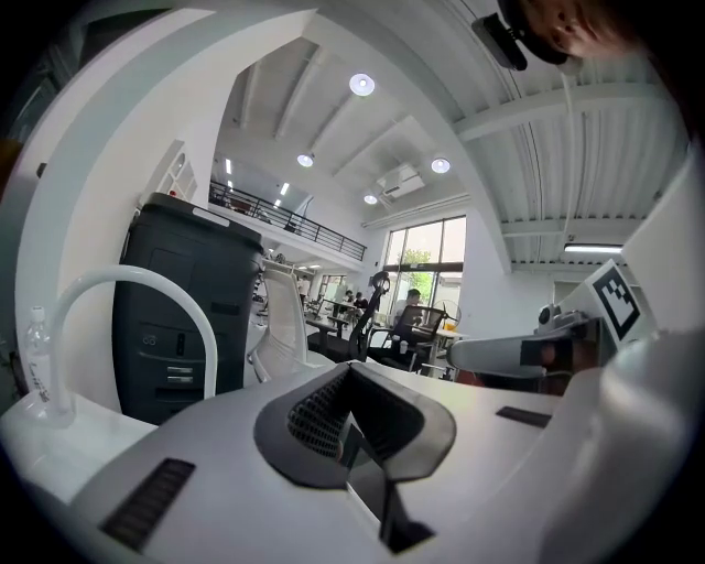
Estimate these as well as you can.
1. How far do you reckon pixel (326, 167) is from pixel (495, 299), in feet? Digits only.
21.5
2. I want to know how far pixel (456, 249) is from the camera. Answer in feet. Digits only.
15.0
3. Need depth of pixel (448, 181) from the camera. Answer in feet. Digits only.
14.2
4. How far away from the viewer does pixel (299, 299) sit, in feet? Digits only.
1.8
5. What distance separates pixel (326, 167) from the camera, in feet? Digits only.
17.1
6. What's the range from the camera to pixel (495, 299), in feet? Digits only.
10.7
